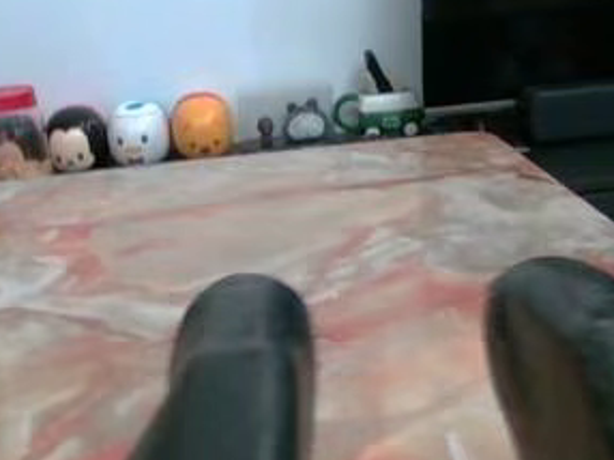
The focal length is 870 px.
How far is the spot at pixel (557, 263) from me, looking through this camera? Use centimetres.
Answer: Approximately 10.1 centimetres.
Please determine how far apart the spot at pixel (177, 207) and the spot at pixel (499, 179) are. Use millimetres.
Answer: Approximately 268 millimetres.
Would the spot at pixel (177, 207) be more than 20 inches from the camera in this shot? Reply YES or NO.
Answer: YES.
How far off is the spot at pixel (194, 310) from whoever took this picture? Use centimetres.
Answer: Approximately 10.2 centimetres.
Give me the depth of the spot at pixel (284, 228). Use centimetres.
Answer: Approximately 65.1 centimetres.
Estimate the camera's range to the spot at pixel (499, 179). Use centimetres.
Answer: Approximately 72.7 centimetres.
